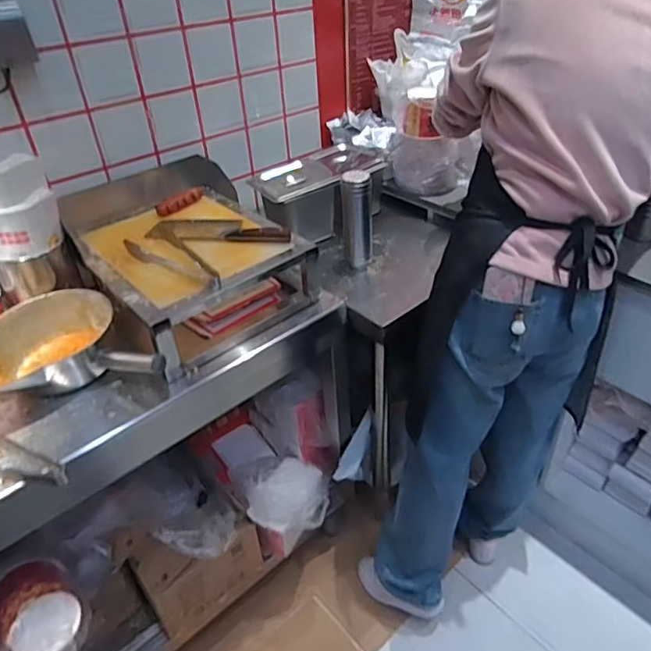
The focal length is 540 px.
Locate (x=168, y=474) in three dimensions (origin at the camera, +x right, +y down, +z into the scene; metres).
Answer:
(-0.323, 0.305, 1.141)

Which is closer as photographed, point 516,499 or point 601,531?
point 516,499

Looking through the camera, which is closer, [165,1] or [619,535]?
[165,1]

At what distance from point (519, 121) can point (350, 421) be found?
748mm

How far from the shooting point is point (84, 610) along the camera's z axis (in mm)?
933

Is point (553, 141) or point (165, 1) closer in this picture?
point (553, 141)

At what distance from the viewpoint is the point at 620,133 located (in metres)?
0.769

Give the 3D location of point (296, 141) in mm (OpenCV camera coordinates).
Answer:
(-77, -490, 1413)

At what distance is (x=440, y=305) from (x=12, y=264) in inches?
29.59

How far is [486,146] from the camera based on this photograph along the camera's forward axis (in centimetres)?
87.3

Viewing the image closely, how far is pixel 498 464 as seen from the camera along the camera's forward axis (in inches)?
48.43

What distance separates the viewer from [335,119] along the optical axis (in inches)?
55.63

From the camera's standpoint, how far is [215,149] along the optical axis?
1.268 metres

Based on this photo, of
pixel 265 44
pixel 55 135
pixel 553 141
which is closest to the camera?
pixel 553 141

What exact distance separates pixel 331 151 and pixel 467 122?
40.4 centimetres

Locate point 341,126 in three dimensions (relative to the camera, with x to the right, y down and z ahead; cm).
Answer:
(4.3, -53.0, 140.6)

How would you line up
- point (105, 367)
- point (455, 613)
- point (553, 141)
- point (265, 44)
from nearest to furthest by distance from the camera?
point (553, 141)
point (105, 367)
point (265, 44)
point (455, 613)

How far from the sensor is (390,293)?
3.537 feet

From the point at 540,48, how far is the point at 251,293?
643mm

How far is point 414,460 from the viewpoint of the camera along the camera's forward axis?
43.07 inches

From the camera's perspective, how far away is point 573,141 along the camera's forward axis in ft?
2.518

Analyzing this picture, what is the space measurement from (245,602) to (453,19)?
5.201 feet

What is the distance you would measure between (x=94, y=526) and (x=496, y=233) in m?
0.927
